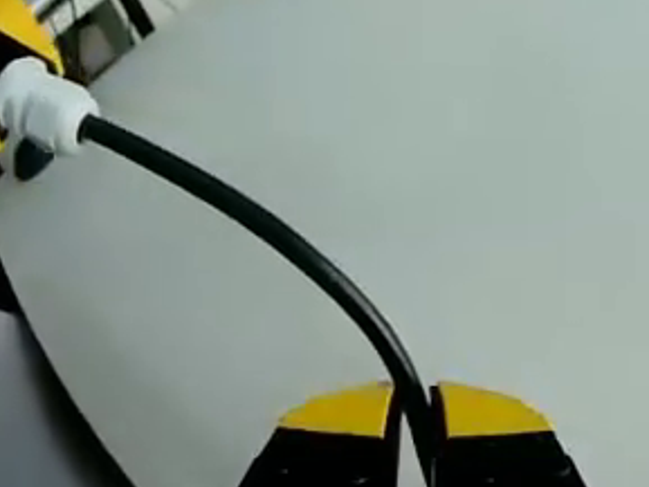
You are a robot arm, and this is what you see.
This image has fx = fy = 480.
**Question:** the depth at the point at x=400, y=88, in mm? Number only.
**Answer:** 333

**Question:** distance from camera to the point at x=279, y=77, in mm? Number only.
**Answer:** 405

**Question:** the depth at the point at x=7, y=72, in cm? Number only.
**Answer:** 10.3

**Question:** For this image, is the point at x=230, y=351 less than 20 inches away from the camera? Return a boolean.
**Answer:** True

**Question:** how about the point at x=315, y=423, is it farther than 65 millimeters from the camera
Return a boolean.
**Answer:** True

